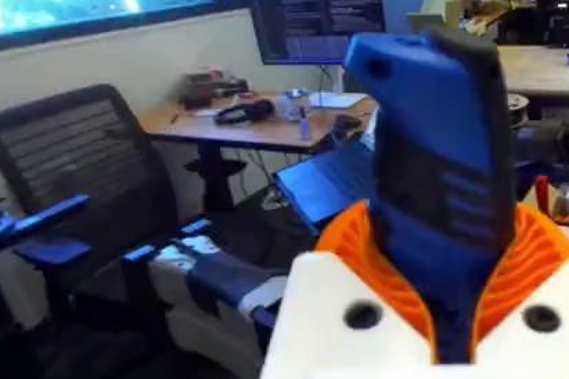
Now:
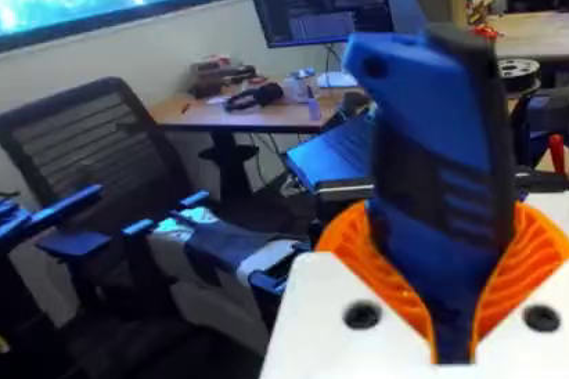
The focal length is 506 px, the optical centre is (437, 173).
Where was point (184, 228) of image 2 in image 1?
[186, 258]
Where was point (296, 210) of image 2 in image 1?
[277, 224]
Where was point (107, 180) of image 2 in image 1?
[90, 187]
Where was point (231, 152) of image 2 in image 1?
[218, 166]
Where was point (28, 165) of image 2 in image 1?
[11, 167]
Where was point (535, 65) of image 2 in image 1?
[523, 101]
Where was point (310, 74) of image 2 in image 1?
[303, 93]
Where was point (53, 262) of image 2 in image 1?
[28, 267]
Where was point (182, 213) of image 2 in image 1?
[183, 241]
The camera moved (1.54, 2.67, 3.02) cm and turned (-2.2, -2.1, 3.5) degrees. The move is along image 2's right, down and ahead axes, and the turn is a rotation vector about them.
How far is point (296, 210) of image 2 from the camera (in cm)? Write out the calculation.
Same point in image 1: (277, 224)
Lens distortion: small
Without the rotation = (277, 224) rotated by (2.2, 2.1, -3.5) degrees = (300, 213)
Disparity in x = 300 − 296 = 4 px, too small to triangulate
Depth by eye ≈ 271.6 cm
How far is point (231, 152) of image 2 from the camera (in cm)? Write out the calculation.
Same point in image 1: (218, 166)
Lens distortion: small
Without the rotation = (218, 166) rotated by (2.2, 2.1, -3.5) degrees = (239, 159)
Disparity in x = 239 − 231 = 8 px, too small to triangulate
Depth by eye ≈ 201.6 cm
